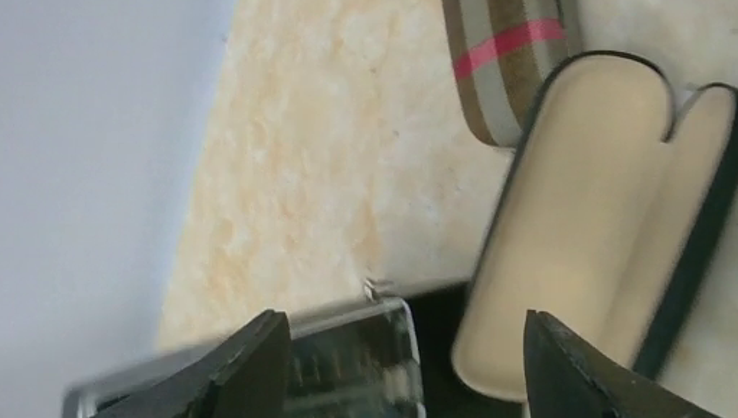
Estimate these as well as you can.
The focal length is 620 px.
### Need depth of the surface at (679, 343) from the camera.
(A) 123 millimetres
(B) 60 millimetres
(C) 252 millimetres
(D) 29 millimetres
(C) 252 millimetres

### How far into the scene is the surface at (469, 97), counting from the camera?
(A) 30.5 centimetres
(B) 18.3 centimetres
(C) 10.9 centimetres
(A) 30.5 centimetres

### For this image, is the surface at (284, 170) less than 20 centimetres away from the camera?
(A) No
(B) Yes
(A) No

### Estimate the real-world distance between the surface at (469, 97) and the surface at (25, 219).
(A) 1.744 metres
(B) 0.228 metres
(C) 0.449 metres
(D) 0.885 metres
(C) 0.449 metres

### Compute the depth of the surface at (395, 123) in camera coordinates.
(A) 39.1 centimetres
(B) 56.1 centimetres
(A) 39.1 centimetres

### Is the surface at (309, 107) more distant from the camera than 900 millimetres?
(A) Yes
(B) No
(B) No

